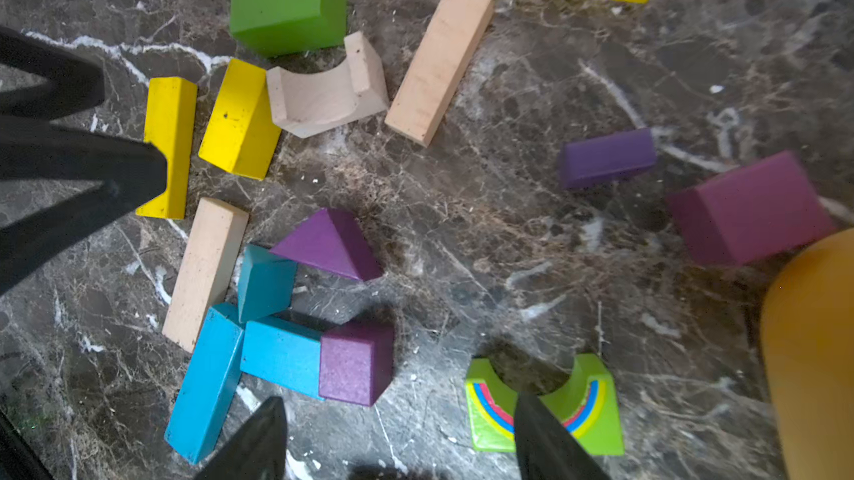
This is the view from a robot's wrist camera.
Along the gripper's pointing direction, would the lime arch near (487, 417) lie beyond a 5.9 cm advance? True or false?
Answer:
false
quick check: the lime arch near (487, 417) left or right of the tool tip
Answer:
right
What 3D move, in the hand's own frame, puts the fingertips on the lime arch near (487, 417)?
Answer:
3.7 cm to the right / 4.6 cm down / 3.1 cm forward
